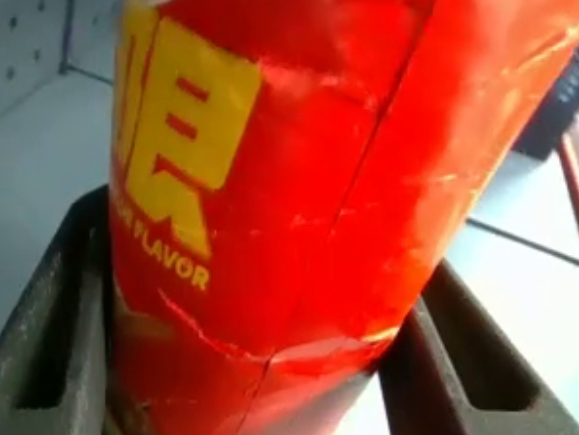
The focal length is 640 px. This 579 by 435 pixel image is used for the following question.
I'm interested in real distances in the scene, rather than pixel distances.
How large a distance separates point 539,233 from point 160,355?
29.5 cm

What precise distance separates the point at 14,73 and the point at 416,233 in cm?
25.2

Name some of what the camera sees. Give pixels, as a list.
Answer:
- red can (281, 184)

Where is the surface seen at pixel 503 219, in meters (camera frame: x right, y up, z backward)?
(0.107, -0.002, -0.345)

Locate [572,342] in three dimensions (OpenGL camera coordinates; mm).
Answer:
(115, -52, -282)

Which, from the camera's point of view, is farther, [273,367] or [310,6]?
[273,367]

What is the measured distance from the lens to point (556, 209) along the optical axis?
37.5cm

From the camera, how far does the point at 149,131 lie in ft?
0.23

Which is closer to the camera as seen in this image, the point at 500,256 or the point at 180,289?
the point at 180,289

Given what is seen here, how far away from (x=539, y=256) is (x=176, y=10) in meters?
0.30

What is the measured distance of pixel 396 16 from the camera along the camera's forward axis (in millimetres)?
59

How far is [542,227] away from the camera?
0.35 m

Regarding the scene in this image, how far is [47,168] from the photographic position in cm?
25.6

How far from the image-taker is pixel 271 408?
9.2cm

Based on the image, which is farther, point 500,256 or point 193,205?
point 500,256

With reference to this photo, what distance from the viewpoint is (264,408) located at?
0.301ft

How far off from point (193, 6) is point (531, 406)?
63mm

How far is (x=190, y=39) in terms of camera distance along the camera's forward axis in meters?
0.06
